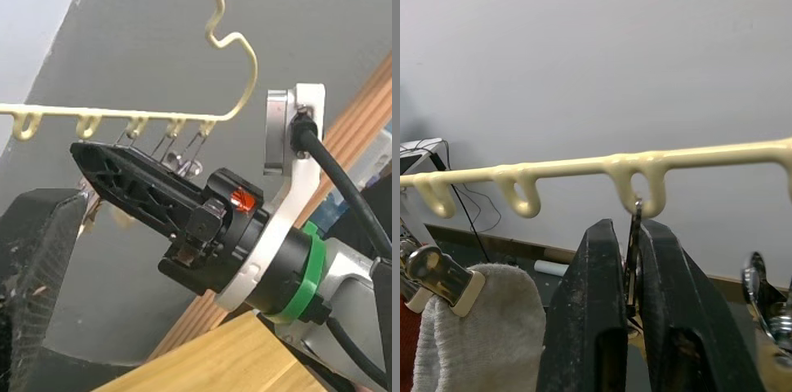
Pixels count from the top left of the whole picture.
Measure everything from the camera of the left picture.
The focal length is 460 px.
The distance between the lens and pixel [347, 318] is 8.7 inches.
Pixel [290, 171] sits 8.6 inches from the camera.
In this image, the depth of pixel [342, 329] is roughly 8.6 inches.
